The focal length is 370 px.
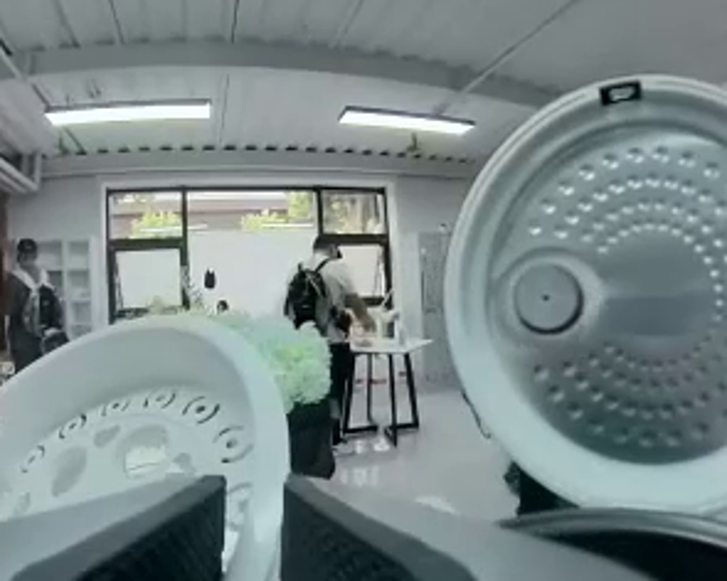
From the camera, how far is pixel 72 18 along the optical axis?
4.668ft

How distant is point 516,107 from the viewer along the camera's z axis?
314.1cm

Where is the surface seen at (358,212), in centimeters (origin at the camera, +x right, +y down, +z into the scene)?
(-4.3, -96.3, 465.0)

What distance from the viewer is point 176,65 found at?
1.928m

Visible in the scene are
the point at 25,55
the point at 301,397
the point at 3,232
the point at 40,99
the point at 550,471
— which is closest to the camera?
the point at 550,471

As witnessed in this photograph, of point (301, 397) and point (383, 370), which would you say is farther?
point (383, 370)

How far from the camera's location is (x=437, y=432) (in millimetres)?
2988

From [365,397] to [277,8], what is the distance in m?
3.115

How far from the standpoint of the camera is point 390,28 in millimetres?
2230

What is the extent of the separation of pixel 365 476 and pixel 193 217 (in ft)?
10.633

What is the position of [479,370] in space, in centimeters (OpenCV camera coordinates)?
(8.0, 5.4, 25.9)

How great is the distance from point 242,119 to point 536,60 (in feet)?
8.381

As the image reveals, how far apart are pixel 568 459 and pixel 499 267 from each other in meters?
0.133

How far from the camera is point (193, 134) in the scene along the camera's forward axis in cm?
329.1

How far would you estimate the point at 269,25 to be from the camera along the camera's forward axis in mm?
2010

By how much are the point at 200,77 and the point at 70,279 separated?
7.688ft

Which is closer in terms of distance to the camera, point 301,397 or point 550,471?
point 550,471

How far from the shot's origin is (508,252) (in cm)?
26.0

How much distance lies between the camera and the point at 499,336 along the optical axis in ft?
0.852

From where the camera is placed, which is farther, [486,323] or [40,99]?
[40,99]

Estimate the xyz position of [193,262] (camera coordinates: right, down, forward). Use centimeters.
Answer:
(-190.7, -33.5, 390.4)

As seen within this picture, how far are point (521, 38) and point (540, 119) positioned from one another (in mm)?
2927

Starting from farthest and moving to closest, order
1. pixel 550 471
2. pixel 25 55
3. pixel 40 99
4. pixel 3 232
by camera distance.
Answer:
1. pixel 3 232
2. pixel 40 99
3. pixel 25 55
4. pixel 550 471
